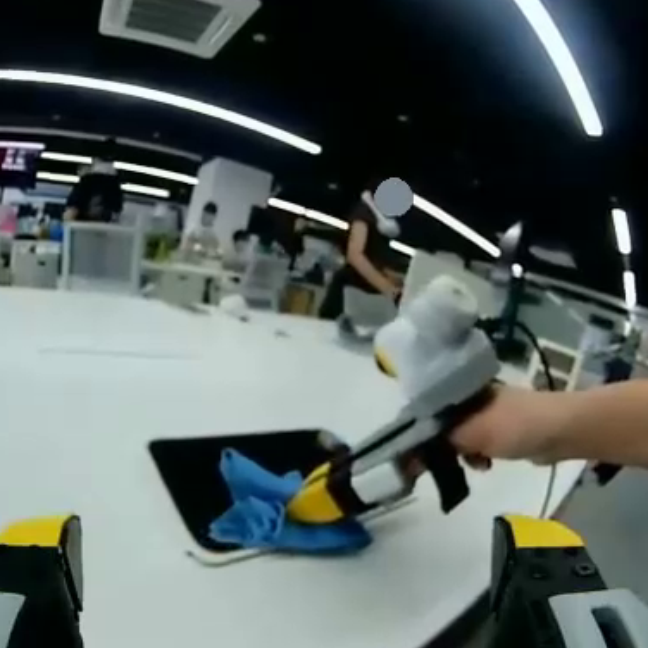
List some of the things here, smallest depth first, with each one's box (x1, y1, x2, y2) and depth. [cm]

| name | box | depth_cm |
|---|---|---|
| black tablet | [148, 429, 333, 553] | 31.4 |
| white office chair | [62, 221, 145, 295] | 173.9 |
| white office chair | [238, 253, 290, 310] | 331.0 |

